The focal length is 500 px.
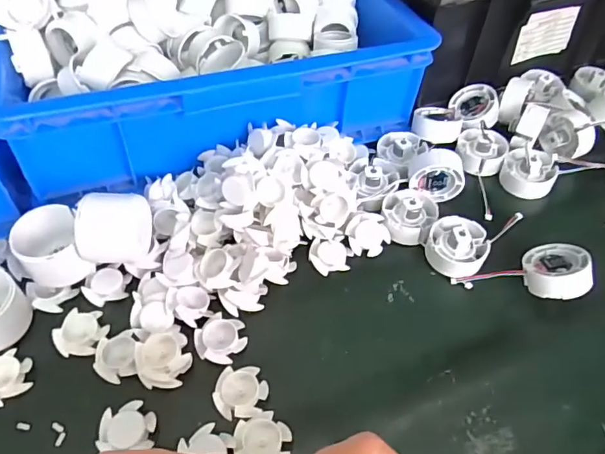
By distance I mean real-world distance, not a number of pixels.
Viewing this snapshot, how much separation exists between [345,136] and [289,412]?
11.54 inches

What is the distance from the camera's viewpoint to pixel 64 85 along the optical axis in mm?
471

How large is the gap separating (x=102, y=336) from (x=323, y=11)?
409 millimetres

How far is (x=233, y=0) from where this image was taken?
55.7cm

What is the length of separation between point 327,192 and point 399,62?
155 millimetres

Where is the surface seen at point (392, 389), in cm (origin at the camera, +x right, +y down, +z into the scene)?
(7.1, 12.7, 39.4)

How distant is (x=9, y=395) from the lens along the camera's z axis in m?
0.387

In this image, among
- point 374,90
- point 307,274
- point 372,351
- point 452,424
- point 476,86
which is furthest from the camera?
point 476,86

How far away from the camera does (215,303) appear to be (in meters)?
0.432

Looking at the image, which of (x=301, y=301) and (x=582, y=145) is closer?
(x=301, y=301)

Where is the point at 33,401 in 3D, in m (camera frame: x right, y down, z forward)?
(-0.208, 0.134, 0.391)

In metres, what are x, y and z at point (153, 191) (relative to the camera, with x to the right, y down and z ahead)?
(-0.139, -0.034, 0.472)

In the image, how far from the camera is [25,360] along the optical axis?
0.403 metres

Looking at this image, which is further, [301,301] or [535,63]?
[535,63]

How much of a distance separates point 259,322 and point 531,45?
456 millimetres

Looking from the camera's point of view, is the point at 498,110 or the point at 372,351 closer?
the point at 372,351

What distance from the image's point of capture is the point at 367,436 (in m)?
0.199

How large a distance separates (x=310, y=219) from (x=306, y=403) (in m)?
0.166

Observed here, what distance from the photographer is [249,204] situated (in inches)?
17.50

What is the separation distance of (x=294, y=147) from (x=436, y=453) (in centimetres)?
28.6

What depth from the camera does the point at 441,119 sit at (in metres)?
0.555

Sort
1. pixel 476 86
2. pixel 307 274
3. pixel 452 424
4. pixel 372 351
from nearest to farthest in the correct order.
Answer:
pixel 452 424 → pixel 372 351 → pixel 307 274 → pixel 476 86

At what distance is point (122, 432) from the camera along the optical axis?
1.200ft
